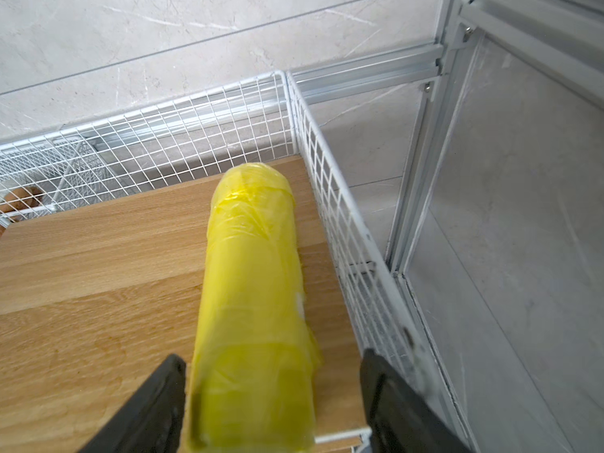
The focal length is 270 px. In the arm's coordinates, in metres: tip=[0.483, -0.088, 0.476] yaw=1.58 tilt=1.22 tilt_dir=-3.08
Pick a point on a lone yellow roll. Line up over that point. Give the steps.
Lone yellow roll: pixel (253, 283)
Going straight down, the gripper lands at: (279, 367)
Gap right in the picture: about -0.012 m
Gap up in the picture: about 0.030 m
Picture right, in the arm's axes = (cos(yaw), sin(yaw)) = (cos(1.58), sin(1.58)) = (-0.009, 1.000)
Picture up, in the arm's axes = (-sin(yaw), cos(yaw)) = (-1.000, -0.009)
Move = gap right * picture right + gap up * picture up = -0.012 * (-0.009, 1.000) + 0.030 * (-1.000, -0.009) = (-0.030, -0.012) m
Goal = tip + move = (0.483, -0.088) + (-0.030, -0.012) = (0.453, -0.100) m
Distance to move = sqrt((-0.030)^2 + (-0.012)^2) = 0.032 m
Lined up already (within 0.02 m)? 0.032 >= 0.02, so no
